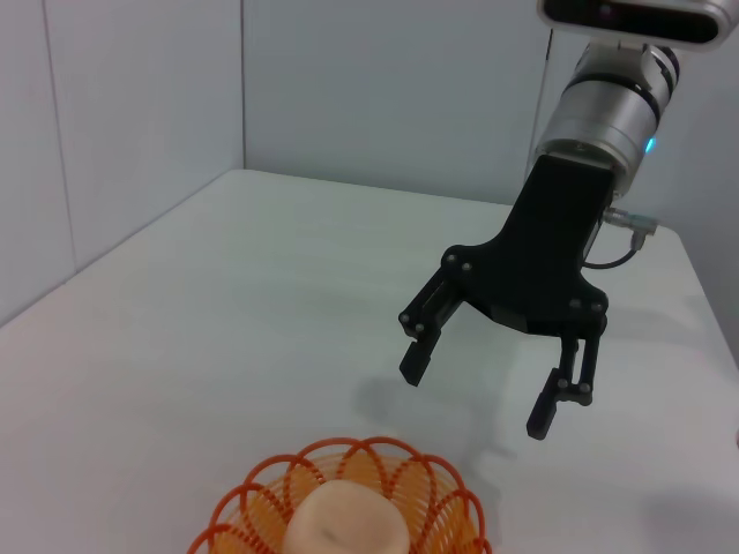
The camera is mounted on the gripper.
Question: Report the depth value at the point at x=234, y=289. No need to be exact.
Answer: 0.65 meters

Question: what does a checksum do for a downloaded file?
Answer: It lets you check that the file wasn't corrupted or changed in transit.

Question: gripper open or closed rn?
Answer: Open, fingers apart.

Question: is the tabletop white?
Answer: Yes, it's white.

Question: Say which is more distant from the camera: the point at x=199, y=483 or the point at x=96, y=354.
Answer: the point at x=96, y=354

Question: Looking at this photo, what's the depth of the basket seen at x=248, y=496? No need to be exact.
Answer: 0.36 meters

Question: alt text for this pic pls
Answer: A robot arm with a black two-finger gripper hovers over a white surface near an orange basket holding a pale round item.

